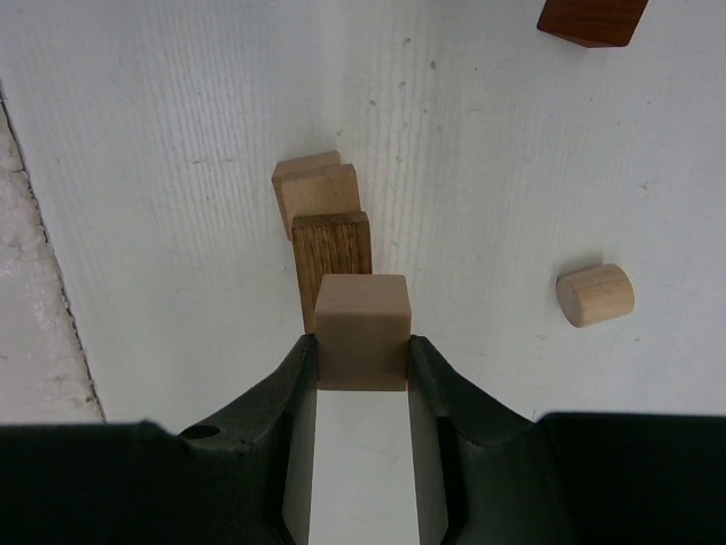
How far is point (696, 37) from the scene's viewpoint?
8.10 inches

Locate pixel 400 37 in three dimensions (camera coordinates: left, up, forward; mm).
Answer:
(-17, 103, 198)

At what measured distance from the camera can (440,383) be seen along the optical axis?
0.097 metres

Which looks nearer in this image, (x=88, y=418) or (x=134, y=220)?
(x=134, y=220)

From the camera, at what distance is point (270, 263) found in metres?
0.237

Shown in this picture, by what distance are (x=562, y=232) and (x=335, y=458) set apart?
0.201 meters

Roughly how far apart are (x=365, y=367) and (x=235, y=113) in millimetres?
133

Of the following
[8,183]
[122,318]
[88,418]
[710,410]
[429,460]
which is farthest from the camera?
[710,410]

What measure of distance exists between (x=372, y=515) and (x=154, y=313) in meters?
0.213

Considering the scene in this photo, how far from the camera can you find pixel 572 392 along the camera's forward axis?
29.4 centimetres

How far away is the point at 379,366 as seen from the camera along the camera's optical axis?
142 mm

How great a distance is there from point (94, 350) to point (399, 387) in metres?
0.191

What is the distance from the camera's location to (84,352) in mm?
249

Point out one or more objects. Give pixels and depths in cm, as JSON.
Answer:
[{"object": "pale tan cube", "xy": [360, 327], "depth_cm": 13.6}, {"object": "small cylinder", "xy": [594, 295], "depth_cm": 23.3}]

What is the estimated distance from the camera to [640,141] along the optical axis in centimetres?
22.6

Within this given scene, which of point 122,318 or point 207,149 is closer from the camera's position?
point 207,149

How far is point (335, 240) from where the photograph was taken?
0.567 feet

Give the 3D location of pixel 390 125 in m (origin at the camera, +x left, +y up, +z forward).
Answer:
(-0.013, 0.069, 0.213)
